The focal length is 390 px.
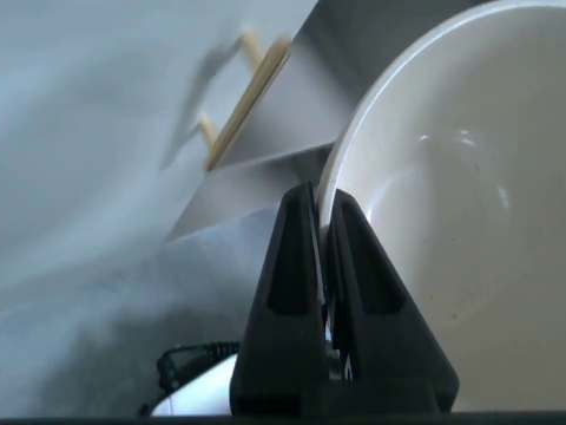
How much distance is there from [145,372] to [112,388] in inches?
2.36

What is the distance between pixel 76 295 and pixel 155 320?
149 mm

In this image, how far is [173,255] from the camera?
814 millimetres

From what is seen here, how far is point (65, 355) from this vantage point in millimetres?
663

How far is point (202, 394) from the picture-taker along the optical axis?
1.763 feet

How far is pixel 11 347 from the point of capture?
0.63 m

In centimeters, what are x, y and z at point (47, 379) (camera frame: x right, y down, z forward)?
(-39.3, 27.9, 64.0)

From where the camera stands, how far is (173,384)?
550 millimetres

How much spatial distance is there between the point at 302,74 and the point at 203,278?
46.5 cm

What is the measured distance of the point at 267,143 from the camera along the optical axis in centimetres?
52.8

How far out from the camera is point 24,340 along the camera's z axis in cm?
64.0

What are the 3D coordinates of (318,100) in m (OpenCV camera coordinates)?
(0.058, -0.179, 0.620)

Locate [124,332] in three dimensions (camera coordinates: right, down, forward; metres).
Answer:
(-0.297, 0.225, 0.721)

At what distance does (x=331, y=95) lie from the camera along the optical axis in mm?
638

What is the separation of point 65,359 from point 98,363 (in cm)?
5.3

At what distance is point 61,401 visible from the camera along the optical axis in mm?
641
